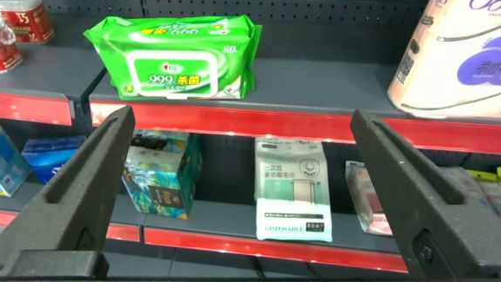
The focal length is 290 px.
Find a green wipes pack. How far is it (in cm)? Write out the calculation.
Position in the image: (172, 57)
Edge pixels: (102, 58), (253, 57)
Size in pixels = sqrt((253 - 102)^2 + (58 - 57)^2) = 151 px
True size: about 19.3 cm
Depth = focal length * true size / size in pixels = 290 * 19.3 / 151 = 37.1 cm
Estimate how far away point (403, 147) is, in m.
0.10
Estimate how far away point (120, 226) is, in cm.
66.5
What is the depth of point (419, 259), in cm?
8.7
